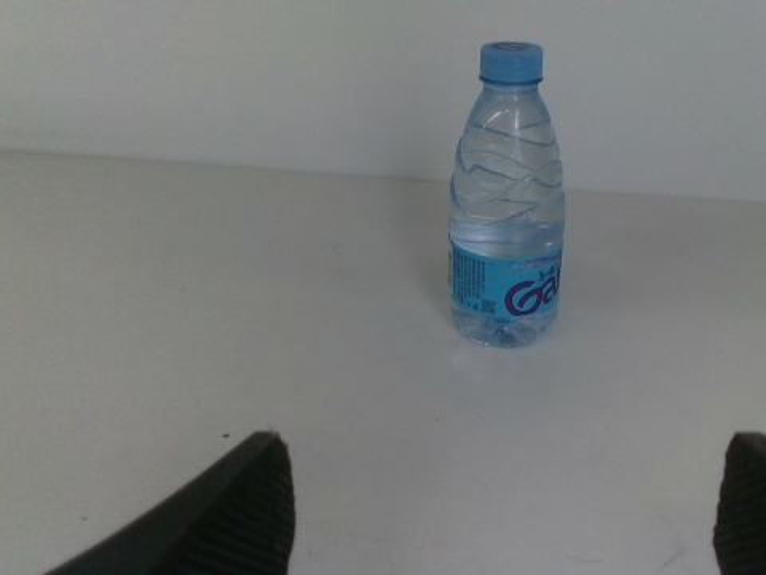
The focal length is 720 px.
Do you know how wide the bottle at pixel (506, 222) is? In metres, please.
About 0.061 metres, judging by the image.

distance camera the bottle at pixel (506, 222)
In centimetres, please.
Its depth is about 38.2 centimetres.

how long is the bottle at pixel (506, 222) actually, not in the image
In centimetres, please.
I make the bottle at pixel (506, 222) about 16.8 centimetres.

